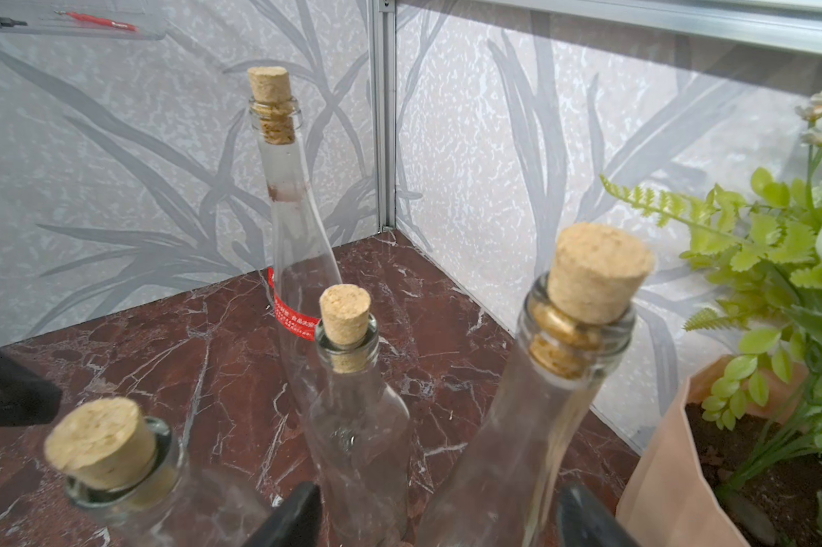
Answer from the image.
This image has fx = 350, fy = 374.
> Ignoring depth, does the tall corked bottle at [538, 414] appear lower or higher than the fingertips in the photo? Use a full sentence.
The tall corked bottle at [538, 414] is higher in the photo.
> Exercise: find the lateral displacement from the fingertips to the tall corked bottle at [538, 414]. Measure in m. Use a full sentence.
Laterally, the tall corked bottle at [538, 414] lies away from the gripper tips by 0.031 m to the right.
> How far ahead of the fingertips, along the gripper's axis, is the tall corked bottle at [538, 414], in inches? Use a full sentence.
Looking down the gripper's axis, the fingertips are behind the tall corked bottle at [538, 414] by 0.9 in.
